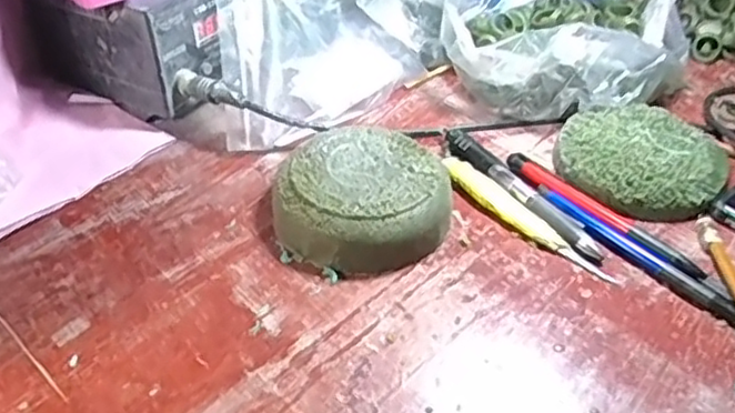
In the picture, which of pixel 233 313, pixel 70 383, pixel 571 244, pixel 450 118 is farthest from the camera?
pixel 450 118

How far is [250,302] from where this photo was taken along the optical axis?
1.305ft

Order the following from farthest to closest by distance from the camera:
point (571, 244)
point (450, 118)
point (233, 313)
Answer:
point (450, 118), point (571, 244), point (233, 313)

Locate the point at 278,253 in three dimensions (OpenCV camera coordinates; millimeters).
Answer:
(-53, 28, 430)

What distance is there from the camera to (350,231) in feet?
1.323

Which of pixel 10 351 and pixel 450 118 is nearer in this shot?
pixel 10 351

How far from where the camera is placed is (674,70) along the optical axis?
21.69 inches

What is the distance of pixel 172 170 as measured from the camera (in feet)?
1.590

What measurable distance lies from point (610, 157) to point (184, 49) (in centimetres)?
29.4

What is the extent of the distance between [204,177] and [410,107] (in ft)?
0.546

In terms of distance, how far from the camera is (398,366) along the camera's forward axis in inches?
14.51

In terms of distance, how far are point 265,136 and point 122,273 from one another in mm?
147

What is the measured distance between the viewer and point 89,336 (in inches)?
14.83

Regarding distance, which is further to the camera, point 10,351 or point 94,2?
point 94,2

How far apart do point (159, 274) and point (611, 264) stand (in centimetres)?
25.9

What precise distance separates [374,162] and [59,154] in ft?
0.704

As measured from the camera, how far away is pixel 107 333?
0.378 meters

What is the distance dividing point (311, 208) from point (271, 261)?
0.040 metres

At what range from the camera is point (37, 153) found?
1.570 ft

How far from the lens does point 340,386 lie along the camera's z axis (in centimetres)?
35.9

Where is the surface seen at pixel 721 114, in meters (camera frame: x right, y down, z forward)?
(0.262, -0.068, 0.547)

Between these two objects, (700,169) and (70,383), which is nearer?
(70,383)

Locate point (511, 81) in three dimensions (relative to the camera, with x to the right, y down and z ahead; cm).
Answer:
(10.1, -8.8, 51.5)
